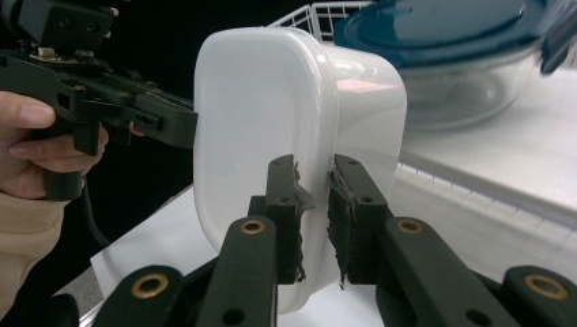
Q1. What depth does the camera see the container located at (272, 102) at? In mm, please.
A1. 133 millimetres

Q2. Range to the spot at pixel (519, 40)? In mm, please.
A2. 170 millimetres

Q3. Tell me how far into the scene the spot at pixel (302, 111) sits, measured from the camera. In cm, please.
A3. 11.0 centimetres

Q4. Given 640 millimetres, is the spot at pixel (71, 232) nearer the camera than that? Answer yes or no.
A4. no

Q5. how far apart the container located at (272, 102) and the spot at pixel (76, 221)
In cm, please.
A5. 128.5 centimetres

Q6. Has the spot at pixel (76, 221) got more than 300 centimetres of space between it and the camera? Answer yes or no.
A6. no

